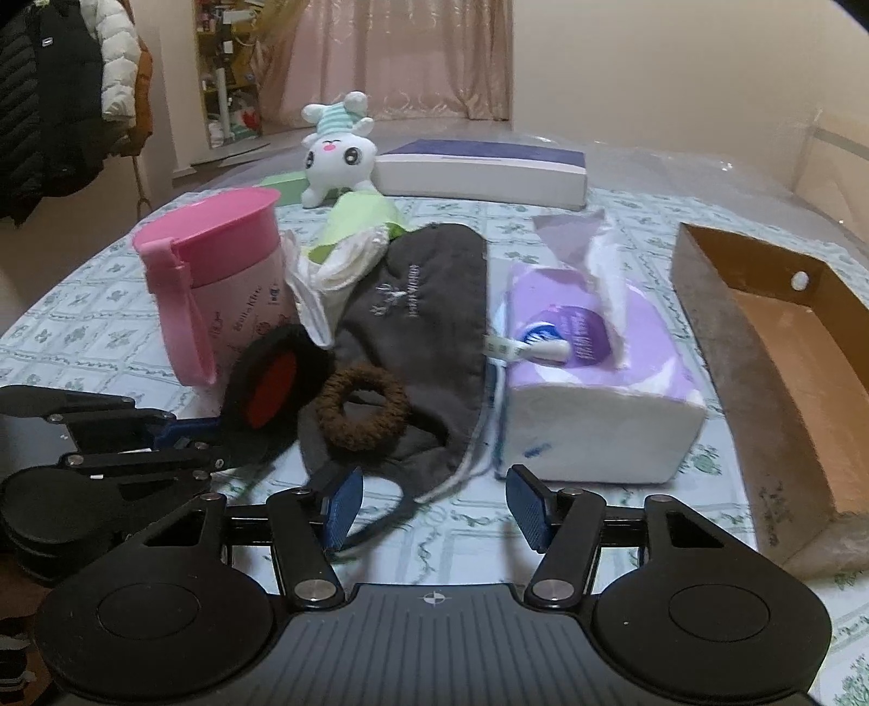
Which side of the black scrunchie needs a block so the tissue pack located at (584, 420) can't slide sideways into it, right or left, from the camera's view?
right
If you counted objects on each side of the photo's vertical midline, which side's count, left or right, would leave out the tissue pack?
left
